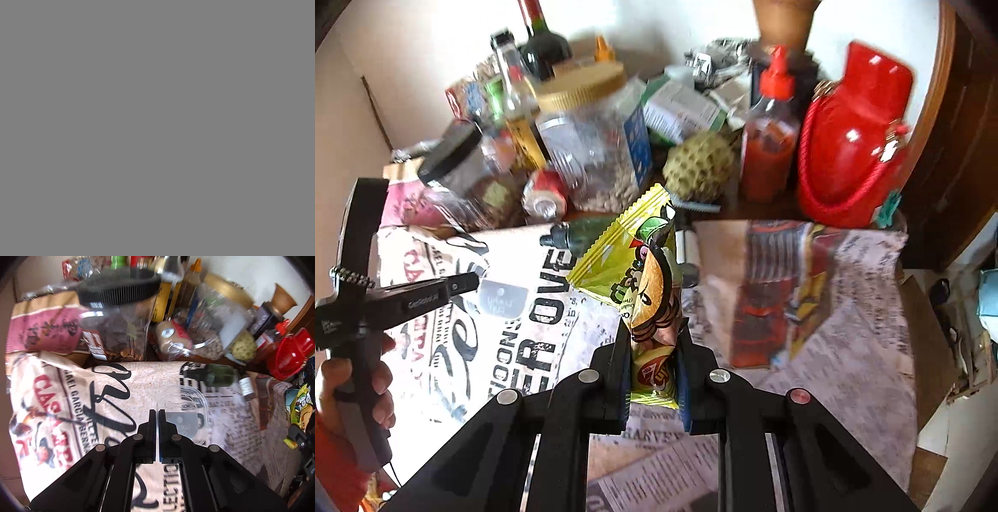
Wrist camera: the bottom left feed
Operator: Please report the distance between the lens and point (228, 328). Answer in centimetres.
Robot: I'd say 17.4 centimetres.
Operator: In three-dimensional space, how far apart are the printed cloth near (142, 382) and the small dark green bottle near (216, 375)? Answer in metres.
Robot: Somewhere around 0.122 metres.
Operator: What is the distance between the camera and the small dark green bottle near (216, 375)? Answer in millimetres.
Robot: 182 millimetres, roughly.
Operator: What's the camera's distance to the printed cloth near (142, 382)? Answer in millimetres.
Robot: 187 millimetres.
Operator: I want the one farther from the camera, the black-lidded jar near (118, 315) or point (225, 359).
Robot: Point (225, 359) is farther.
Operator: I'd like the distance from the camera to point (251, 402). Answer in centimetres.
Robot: 20.7 centimetres or so.
